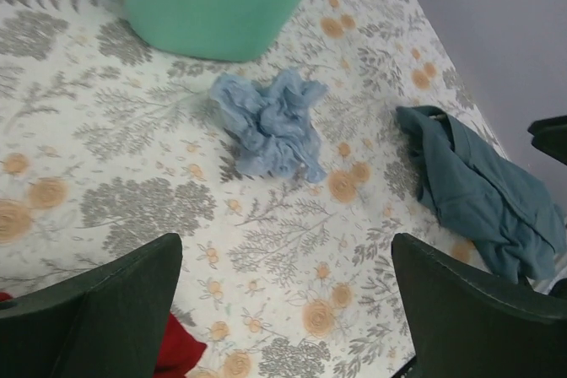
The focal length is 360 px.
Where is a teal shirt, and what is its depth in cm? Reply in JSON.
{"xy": [483, 187], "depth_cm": 55.6}
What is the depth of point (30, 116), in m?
0.349
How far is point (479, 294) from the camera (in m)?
0.083
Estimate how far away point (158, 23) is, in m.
0.384
